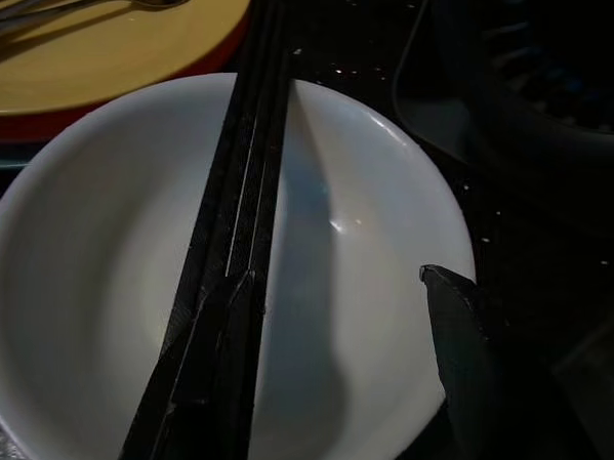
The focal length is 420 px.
Question: what is distance of the sticks at pixel <235, 279> to the camera
Use cm. Answer in JSON.
Answer: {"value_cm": 9.7}

Question: Tell me how far into the scene the spot at <467, 293> sits, measured from the camera. Use cm. Answer in JSON.
Answer: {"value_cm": 9.1}

Question: Order the spot at <188, 60> and the spot at <131, 53> by distance to the camera: which is closest? Answer in JSON.
Answer: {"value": "spot at <188, 60>"}

Question: What distance is the spot at <101, 141> from the camera at (cm)? Answer in JSON.
Answer: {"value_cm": 14.9}

Question: Between the spot at <188, 60> and the sticks at pixel <235, 279>, what's the distance (cm)? Answer in JSON.
Answer: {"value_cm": 12.5}

Question: depth of the spot at <398, 150>
Use cm. Answer in JSON.
Answer: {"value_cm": 16.0}

Question: Estimate how far from the lens the spot at <293, 233> is. Use cm. Answer in JSON.
Answer: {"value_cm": 18.2}

Question: Between the spot at <416, 165> and the spot at <101, 141>, what's the distance (cm)? Answer in JSON.
Answer: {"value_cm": 11.7}

